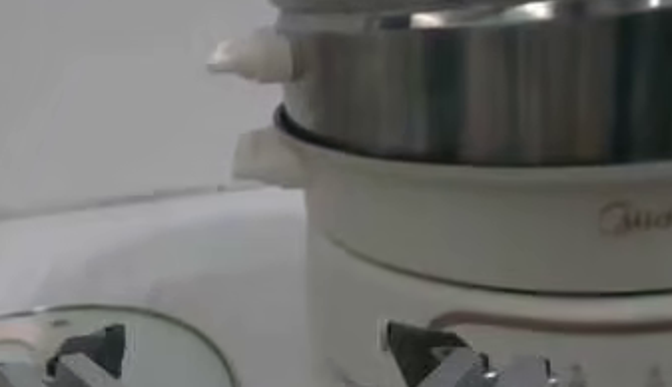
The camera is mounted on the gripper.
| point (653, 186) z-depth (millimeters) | 265 |
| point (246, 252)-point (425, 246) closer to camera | point (425, 246) |
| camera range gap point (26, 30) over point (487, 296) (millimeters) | 340 |
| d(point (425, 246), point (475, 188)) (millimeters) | 40 |
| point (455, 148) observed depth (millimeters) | 276 |
